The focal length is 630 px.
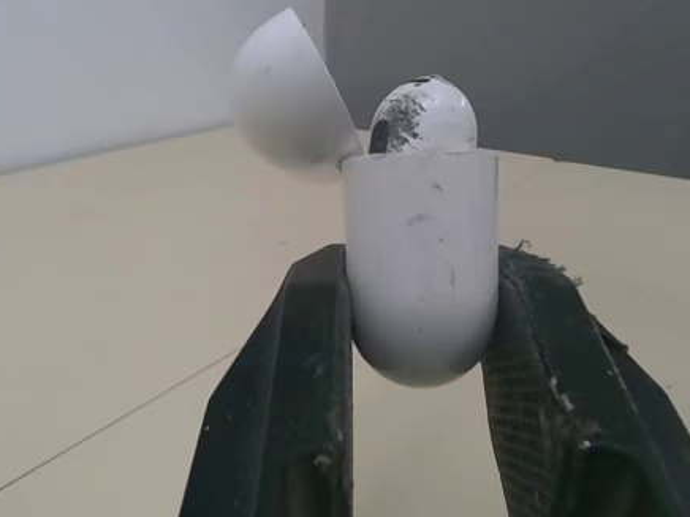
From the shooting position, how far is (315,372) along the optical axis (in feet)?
0.216

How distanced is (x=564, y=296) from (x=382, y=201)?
0.025 metres

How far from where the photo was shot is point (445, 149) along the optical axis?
0.266ft

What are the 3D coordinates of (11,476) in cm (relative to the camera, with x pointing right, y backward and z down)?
(-11.5, -22.4, 7.5)

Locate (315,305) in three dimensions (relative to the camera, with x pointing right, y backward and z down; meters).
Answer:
(-0.003, -0.075, 0.006)

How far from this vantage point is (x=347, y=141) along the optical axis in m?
0.090

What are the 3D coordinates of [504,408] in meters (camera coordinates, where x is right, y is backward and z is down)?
(0.019, -0.076, 0.018)

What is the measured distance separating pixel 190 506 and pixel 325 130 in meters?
0.052

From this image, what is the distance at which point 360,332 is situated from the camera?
0.082 meters

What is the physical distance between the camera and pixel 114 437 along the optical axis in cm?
24.1

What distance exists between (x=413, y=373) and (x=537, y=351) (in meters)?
0.019

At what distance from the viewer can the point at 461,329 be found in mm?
78

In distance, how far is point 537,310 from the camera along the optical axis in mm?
72

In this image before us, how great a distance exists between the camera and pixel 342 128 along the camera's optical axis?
89 millimetres

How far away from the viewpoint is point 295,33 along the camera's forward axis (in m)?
0.084
